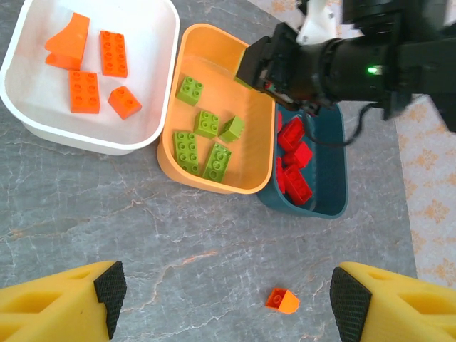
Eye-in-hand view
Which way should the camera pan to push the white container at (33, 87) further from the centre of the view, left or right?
Right
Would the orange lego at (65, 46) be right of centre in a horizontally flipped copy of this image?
Yes
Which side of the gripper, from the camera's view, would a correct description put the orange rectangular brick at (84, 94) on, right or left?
Left
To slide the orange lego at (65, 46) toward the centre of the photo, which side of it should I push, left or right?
Left
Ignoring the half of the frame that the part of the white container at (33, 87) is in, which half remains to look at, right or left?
Right
